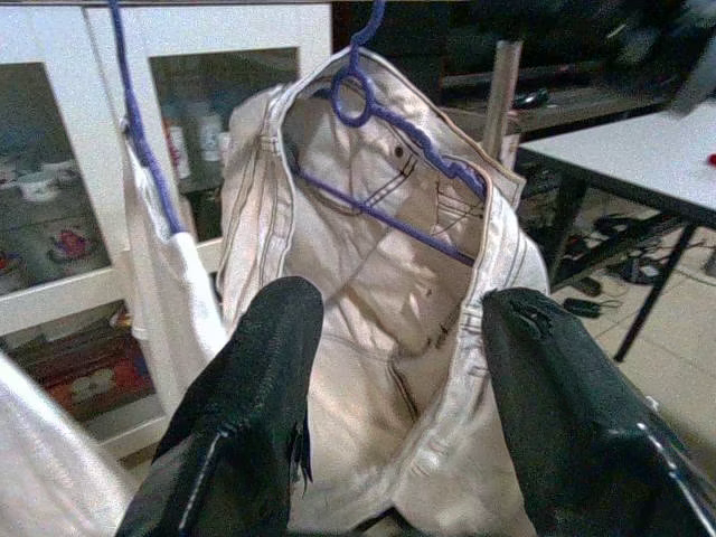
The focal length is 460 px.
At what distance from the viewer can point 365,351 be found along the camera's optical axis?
438 mm

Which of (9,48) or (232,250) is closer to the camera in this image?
(232,250)

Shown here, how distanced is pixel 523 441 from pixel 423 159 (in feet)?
0.902

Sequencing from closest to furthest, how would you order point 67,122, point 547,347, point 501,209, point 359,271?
1. point 547,347
2. point 501,209
3. point 359,271
4. point 67,122

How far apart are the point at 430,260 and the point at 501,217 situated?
0.353 feet

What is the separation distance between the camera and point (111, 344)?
915 mm

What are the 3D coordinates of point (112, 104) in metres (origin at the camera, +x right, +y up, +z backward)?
(-0.356, 0.236, -0.640)

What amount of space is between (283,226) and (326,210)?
0.246 ft

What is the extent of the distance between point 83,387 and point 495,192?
3.184 feet

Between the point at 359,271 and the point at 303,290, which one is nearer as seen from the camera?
the point at 303,290

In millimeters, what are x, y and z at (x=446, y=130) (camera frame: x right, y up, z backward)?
(58, 95, -309)

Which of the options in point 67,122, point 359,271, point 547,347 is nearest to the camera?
point 547,347

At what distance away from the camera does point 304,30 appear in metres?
0.759

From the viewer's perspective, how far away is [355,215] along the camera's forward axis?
0.387 metres

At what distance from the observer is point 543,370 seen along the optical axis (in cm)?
7.2

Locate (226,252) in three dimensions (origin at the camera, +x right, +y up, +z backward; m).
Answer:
(-0.101, 0.013, -0.338)

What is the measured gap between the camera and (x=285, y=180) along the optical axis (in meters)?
0.315

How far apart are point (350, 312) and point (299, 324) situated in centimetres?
36.1

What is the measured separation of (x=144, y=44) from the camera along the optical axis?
62.8 centimetres

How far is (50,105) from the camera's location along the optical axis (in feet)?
1.999

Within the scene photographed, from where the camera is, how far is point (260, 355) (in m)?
0.070

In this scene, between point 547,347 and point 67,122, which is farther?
point 67,122

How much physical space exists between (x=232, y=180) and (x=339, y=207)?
93 mm
